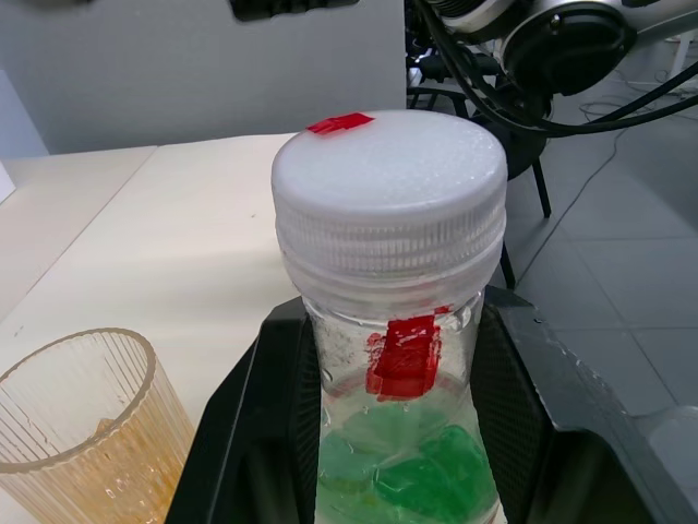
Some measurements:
d(point <438, 415>, the white cap at <390, 178>) - 2 inches
d(point <545, 20>, point <441, 451>) - 10 inches
d(point <452, 370>, point <72, 460>) - 6 inches
depth at point <441, 451> - 3 inches
farther target (the white cap at <390, 178>, point <438, 415>) - Point <438, 415>
nearer to lens (point <408, 378> / point <72, 460>) - Point <408, 378>
